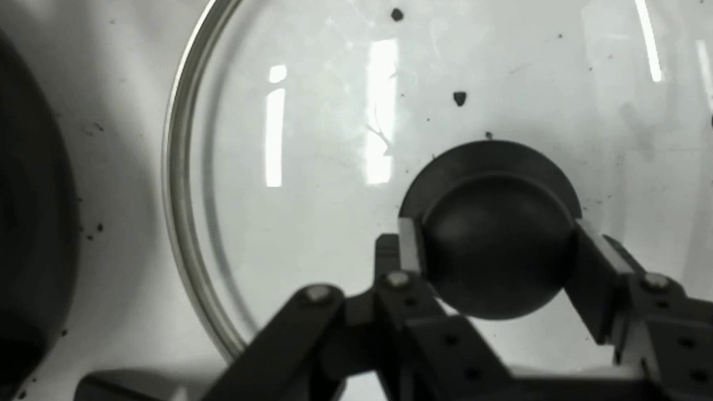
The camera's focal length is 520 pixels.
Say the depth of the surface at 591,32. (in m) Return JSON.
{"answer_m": 0.181}

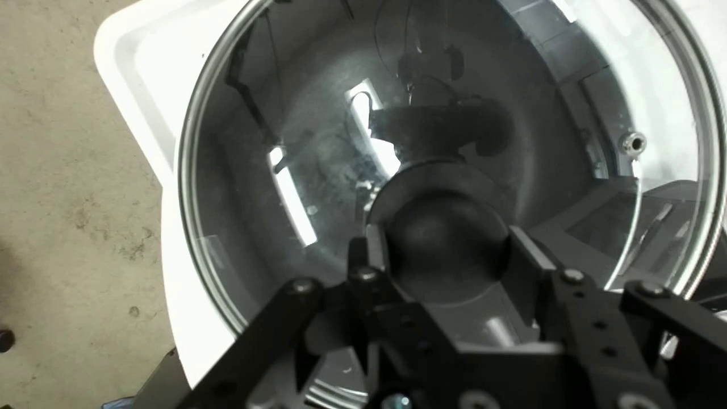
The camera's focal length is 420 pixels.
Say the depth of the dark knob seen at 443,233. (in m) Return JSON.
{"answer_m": 0.155}

